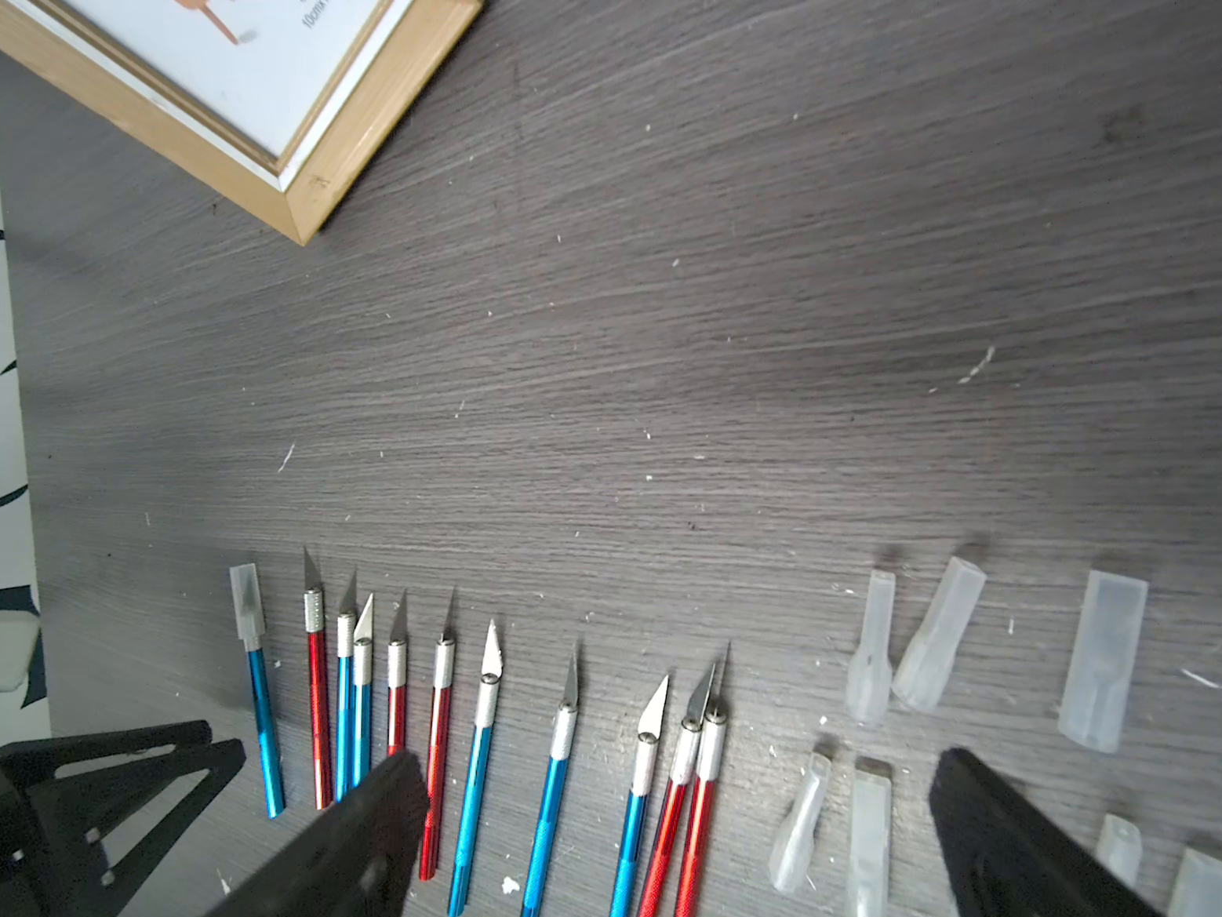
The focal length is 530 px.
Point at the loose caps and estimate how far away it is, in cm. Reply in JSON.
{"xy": [1102, 660], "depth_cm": 13.3}
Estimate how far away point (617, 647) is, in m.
0.210
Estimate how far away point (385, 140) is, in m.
0.251
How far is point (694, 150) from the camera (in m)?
0.181
